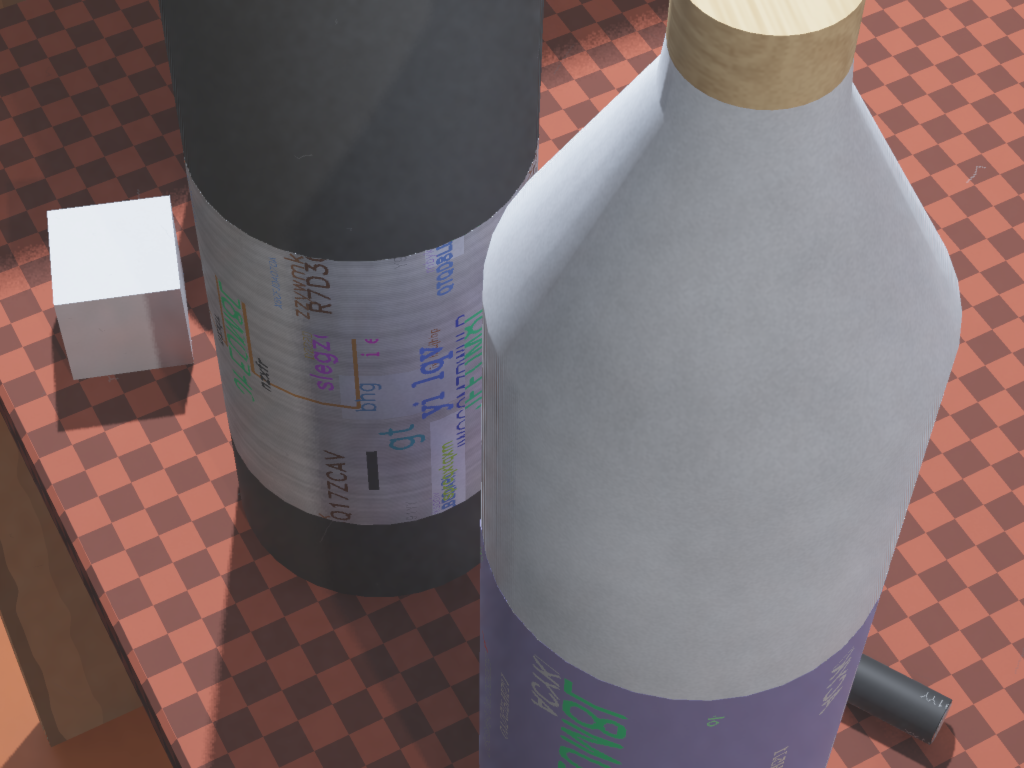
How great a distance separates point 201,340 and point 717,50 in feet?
1.230

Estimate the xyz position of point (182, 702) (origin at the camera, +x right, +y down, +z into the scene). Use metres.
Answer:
(-0.094, 0.091, 0.583)

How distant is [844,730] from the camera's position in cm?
58.1

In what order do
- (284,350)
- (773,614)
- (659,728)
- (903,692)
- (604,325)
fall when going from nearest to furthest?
1. (604,325)
2. (773,614)
3. (659,728)
4. (284,350)
5. (903,692)

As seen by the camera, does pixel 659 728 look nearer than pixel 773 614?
No

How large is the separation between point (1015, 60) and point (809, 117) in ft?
1.469

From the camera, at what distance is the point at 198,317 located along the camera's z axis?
2.183 ft

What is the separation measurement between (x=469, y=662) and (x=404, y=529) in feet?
0.152

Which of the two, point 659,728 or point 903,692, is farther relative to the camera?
point 903,692

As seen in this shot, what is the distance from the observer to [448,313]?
505 millimetres

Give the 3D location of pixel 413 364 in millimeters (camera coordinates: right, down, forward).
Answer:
(-25, -5, 515)

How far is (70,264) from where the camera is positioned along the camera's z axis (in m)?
0.628

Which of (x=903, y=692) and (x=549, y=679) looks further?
(x=903, y=692)

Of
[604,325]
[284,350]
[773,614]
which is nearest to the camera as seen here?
[604,325]

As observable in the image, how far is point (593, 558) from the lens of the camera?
0.381 metres

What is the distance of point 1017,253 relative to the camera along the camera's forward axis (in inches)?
27.04

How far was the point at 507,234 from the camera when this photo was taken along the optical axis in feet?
1.226

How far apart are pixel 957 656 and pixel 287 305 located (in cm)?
23.0

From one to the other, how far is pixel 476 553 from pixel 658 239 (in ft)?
0.926

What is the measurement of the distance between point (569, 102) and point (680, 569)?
37.6 cm

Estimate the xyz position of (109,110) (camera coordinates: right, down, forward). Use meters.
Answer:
(-0.141, -0.096, 0.719)

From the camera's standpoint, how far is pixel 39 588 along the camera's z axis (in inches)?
44.50

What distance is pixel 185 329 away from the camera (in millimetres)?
640
